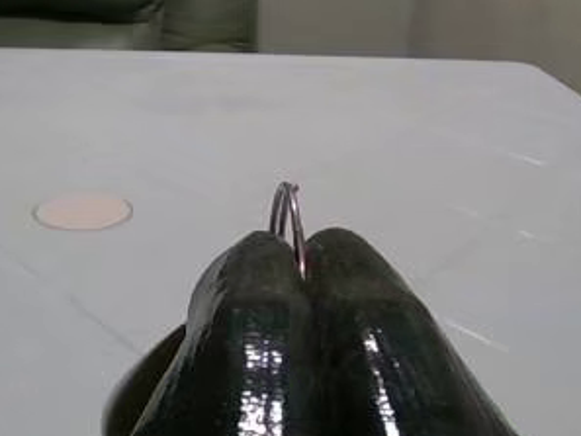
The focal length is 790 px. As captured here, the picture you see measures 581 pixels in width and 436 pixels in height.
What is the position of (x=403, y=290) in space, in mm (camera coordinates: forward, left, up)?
(80, -11, -7)

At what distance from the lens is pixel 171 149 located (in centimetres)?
48.9

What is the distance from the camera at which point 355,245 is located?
9.6cm

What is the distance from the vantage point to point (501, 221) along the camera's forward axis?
421 millimetres

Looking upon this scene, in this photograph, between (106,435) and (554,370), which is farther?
(554,370)

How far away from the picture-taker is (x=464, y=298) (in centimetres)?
34.2

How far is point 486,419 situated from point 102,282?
0.28 meters

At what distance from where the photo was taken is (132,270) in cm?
33.8

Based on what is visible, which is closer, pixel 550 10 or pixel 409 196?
pixel 409 196

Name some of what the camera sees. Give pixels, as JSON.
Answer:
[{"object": "thin metal ring", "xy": [286, 214]}]

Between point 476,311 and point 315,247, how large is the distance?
9.76 inches

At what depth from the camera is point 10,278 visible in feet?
1.06

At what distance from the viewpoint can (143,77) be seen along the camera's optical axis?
763 mm

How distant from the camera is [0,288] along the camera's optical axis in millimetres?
315

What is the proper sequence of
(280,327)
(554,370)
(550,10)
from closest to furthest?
(280,327) → (554,370) → (550,10)

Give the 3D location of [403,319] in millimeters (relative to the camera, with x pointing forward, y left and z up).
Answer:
(72, -10, -9)

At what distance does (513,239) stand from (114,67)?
50.9cm

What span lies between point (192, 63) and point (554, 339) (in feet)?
1.84
